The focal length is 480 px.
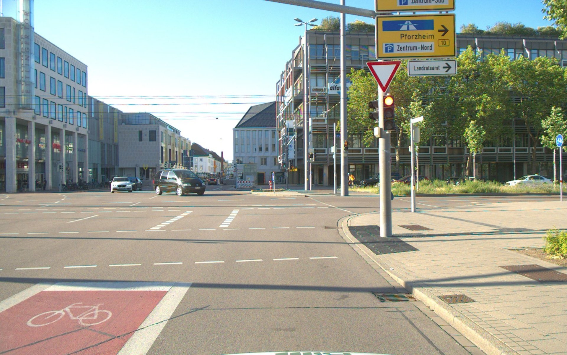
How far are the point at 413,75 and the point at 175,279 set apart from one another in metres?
7.37

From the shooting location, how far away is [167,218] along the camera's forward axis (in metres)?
16.8

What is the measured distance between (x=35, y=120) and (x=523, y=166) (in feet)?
231

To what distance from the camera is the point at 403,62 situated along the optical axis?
11486 mm

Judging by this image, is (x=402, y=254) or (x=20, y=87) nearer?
(x=402, y=254)

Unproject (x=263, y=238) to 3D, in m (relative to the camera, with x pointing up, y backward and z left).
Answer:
(-1.45, -11.41, 0.59)

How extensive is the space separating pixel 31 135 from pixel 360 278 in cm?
6915

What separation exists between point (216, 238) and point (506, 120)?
198 ft

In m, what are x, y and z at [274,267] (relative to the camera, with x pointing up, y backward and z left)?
(-1.45, -7.84, 0.22)

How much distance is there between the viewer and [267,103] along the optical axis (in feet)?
123

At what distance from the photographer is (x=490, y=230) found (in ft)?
40.1

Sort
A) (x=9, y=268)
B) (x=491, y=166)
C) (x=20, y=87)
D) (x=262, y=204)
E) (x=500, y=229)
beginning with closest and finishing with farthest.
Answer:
(x=9, y=268), (x=500, y=229), (x=262, y=204), (x=20, y=87), (x=491, y=166)

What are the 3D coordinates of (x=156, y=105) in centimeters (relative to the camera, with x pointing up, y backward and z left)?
(507, -3662, 1015)

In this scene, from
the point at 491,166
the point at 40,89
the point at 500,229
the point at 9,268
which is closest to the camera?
the point at 9,268

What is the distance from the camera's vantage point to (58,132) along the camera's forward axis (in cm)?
7875

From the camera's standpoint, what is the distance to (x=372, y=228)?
13267mm

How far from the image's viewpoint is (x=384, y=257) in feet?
29.2

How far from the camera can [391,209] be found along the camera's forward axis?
20.6m

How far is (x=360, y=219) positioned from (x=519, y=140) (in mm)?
65234

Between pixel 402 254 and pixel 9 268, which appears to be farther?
pixel 402 254

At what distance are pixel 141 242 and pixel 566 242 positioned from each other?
8362mm

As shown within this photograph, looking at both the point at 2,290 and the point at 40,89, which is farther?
the point at 40,89

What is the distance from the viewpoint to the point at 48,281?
22.2 feet
